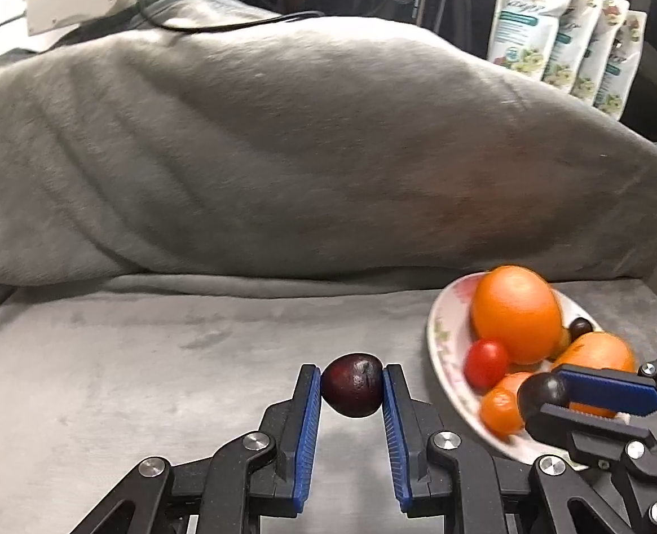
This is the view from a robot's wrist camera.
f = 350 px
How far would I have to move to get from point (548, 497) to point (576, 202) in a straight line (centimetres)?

It's about 30.6 cm.

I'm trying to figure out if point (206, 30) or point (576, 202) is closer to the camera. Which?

It looks like point (206, 30) is nearer.

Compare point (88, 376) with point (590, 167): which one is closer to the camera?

Looks like point (88, 376).

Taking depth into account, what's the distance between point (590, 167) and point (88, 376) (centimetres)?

That's roughly 43.7 cm.

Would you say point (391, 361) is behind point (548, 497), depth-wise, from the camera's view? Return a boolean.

True

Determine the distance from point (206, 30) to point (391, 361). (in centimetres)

roughly 24.3 cm

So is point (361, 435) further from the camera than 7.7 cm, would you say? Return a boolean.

True

